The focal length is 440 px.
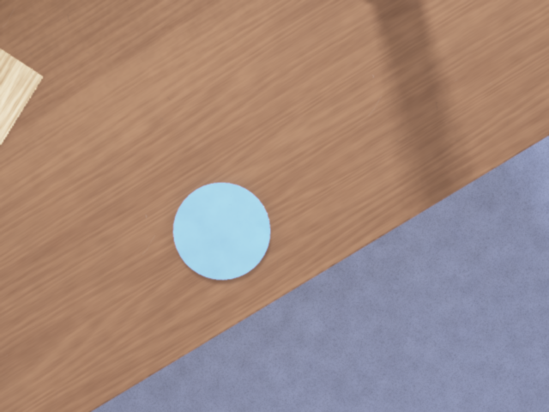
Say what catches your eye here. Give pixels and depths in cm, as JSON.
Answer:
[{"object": "coaster", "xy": [221, 231], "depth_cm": 43.2}]

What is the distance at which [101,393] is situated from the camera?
444 millimetres

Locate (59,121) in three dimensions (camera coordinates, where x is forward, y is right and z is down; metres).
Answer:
(0.435, -0.214, -0.084)

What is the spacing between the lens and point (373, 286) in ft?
4.23

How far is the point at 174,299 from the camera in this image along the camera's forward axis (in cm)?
43.9

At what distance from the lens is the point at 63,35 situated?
0.43 m

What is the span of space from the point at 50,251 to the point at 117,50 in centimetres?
21.1

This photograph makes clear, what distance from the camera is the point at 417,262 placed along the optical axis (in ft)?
4.22

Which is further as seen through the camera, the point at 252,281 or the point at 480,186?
the point at 480,186

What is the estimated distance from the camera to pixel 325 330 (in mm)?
1297

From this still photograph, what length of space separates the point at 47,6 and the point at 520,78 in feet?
1.54

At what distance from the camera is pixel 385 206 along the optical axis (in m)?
0.43

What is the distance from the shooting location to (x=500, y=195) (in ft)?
4.18

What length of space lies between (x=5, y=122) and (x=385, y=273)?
3.535 feet

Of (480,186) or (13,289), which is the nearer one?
(13,289)

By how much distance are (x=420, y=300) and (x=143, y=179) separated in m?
1.07

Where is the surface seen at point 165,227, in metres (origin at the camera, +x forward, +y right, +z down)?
(0.437, -0.108, 0.022)
